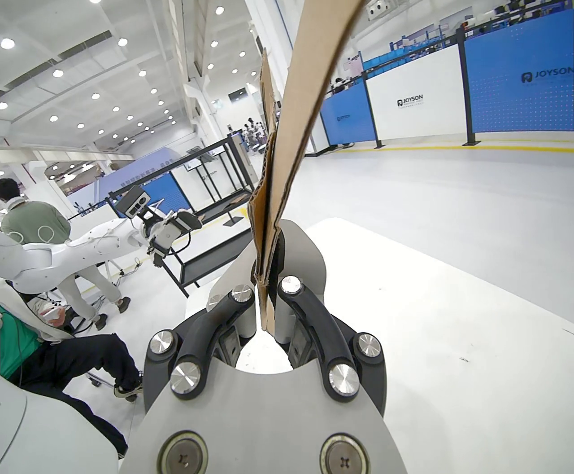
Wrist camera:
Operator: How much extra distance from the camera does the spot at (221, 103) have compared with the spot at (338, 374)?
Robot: 5.47 meters
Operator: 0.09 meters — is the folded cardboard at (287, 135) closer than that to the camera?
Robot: yes
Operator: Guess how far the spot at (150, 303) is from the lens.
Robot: 2.40 meters
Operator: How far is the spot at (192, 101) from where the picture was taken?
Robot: 5.42 meters
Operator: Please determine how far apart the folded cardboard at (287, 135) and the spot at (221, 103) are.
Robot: 6.61 meters
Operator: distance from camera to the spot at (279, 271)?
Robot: 0.10 meters
